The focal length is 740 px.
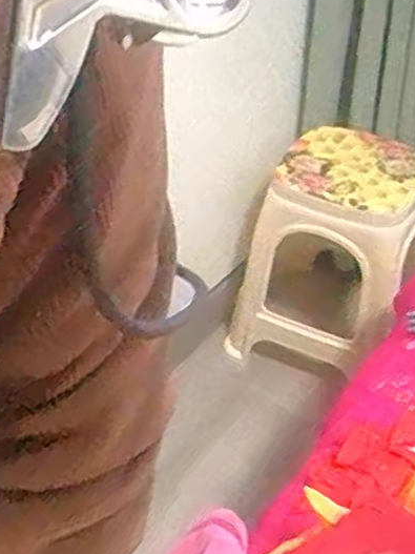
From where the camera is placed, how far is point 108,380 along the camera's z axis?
0.315 meters

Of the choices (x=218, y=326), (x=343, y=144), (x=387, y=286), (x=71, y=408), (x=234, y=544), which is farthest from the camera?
(x=218, y=326)

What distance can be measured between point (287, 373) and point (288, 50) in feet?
2.240

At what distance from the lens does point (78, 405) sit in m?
0.313

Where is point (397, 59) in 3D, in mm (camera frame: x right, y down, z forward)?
(395, -451, 1521)

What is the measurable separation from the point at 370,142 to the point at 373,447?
897 mm

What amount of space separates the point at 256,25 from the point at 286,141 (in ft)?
0.749

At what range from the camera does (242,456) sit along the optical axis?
1615 millimetres

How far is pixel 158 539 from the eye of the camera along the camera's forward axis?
4.752 ft

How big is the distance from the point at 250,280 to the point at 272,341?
14.7 cm

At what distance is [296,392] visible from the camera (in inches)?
63.18

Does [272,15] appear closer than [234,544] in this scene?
No

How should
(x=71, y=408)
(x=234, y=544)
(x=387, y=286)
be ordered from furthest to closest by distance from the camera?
(x=387, y=286) → (x=234, y=544) → (x=71, y=408)

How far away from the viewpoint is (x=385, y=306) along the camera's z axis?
1.437 metres

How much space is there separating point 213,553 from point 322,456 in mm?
174

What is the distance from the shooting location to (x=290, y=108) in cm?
151.8

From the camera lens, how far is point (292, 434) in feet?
5.176

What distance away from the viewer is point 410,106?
1614mm

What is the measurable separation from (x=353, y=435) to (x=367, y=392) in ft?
0.329

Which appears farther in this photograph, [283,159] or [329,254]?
[329,254]

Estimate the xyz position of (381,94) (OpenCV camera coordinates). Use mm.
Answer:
(387, -405, 1627)

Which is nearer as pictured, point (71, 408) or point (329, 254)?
point (71, 408)

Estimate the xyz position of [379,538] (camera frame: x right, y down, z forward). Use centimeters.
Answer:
(12.7, 19.2, 53.5)
